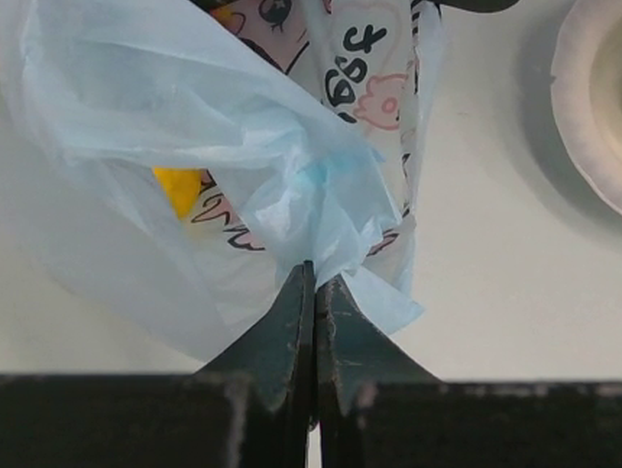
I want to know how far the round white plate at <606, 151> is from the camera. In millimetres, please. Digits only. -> 369
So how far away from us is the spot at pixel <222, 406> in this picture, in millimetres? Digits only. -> 35
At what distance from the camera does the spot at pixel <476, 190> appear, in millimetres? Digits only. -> 390
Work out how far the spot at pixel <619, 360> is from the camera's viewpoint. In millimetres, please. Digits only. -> 381
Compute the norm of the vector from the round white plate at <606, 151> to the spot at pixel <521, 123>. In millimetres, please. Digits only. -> 60
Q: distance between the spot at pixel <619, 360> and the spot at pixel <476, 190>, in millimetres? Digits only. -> 150
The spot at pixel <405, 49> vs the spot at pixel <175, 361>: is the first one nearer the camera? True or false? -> true
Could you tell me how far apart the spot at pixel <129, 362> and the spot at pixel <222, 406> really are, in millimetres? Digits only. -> 351
